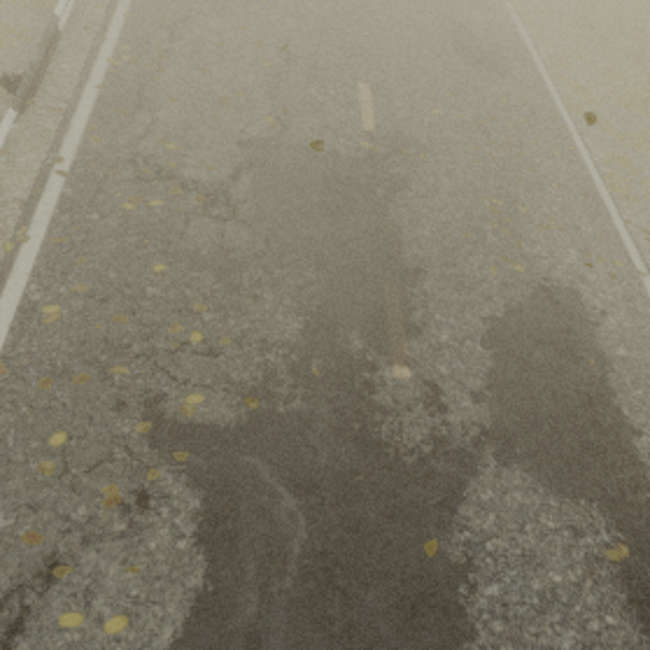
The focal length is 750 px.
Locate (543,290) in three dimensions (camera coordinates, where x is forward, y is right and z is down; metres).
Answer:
(8.93, 2.70, -0.41)

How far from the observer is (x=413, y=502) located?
6.18 meters

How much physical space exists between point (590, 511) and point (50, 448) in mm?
4606

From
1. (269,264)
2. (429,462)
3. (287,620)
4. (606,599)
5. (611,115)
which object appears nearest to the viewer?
(287,620)

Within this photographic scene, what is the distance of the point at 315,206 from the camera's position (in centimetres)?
946

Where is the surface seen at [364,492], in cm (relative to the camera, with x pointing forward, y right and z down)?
(620, 35, 143)

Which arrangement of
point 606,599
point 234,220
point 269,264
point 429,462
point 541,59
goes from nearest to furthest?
1. point 606,599
2. point 429,462
3. point 269,264
4. point 234,220
5. point 541,59

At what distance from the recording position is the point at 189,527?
5.80m

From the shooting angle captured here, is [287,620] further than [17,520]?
No

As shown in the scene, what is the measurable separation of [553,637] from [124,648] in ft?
10.2

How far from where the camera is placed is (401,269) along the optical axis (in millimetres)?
8738

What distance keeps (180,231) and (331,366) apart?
2511 millimetres

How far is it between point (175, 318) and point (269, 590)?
313cm

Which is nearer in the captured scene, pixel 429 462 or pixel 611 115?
pixel 429 462

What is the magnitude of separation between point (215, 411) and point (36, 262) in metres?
2.63

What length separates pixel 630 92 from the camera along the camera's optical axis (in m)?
14.7

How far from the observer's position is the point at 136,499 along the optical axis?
597 cm

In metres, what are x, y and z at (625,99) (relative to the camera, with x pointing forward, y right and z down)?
(14.39, 5.86, -4.31)

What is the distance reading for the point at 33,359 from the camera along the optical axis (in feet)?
23.2

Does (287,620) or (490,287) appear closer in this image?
(287,620)

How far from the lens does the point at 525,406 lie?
7286 mm

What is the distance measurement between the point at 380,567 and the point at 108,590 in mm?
1962

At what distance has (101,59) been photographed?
11.6m
